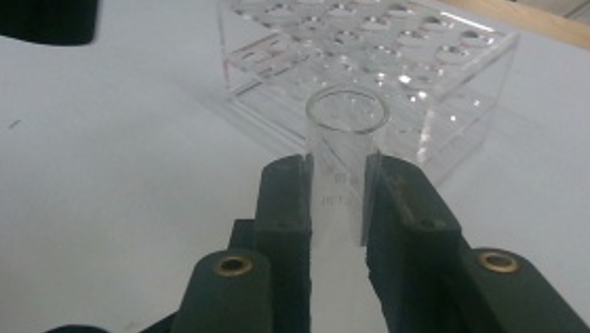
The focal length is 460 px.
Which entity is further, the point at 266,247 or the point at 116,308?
the point at 116,308

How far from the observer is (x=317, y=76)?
256 millimetres

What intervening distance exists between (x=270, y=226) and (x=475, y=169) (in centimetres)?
22.2

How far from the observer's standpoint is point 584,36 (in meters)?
0.435

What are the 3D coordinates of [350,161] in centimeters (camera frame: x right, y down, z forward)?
(1.0, -0.1, 8.2)

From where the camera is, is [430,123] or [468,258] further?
[430,123]

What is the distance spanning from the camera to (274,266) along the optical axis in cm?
7.6

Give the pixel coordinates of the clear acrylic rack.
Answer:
[376, 47]

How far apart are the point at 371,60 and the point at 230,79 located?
14.5 cm

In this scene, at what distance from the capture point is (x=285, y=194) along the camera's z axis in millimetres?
86

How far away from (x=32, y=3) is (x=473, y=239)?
0.213 metres

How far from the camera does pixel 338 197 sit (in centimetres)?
8.7

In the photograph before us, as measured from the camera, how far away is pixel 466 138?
0.276m

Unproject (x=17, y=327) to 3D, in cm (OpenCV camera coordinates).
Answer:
(-12.0, 7.0, 19.5)

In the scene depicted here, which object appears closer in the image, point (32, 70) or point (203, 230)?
point (203, 230)

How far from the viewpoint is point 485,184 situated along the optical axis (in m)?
0.260

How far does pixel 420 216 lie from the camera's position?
78 mm

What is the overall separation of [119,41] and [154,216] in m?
0.206
